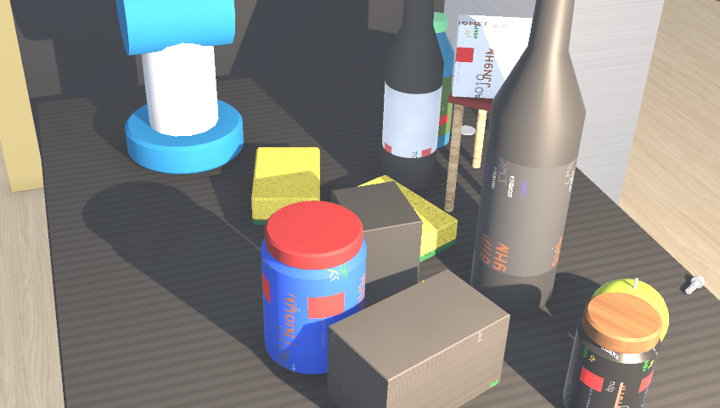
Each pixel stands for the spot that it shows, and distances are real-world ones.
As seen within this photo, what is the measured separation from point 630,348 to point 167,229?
18.54 inches

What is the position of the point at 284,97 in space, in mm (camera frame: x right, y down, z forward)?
(-97, -138, 1135)

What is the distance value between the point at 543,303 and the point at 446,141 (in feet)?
0.988

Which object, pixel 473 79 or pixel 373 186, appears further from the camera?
pixel 473 79

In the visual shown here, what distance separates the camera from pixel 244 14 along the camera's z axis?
3.967 ft

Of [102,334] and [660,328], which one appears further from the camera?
[102,334]

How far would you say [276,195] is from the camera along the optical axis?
2.881 ft

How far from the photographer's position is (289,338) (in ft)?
2.264

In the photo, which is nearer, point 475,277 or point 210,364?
point 210,364

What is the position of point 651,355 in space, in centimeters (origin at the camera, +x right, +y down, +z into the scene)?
(21.0, 10.9, 63.0)

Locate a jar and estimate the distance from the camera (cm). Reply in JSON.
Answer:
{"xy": [613, 353], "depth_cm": 62.7}

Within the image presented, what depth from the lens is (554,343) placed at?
0.753 m

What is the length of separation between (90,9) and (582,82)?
1.143 meters

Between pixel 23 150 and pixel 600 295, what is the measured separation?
6.032 feet

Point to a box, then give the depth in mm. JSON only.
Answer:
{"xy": [486, 53], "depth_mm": 814}

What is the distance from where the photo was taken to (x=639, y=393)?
25.45 inches

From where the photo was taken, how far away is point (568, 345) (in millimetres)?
752

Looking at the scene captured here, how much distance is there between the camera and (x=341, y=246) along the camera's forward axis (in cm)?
65.6

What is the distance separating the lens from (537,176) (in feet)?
2.328
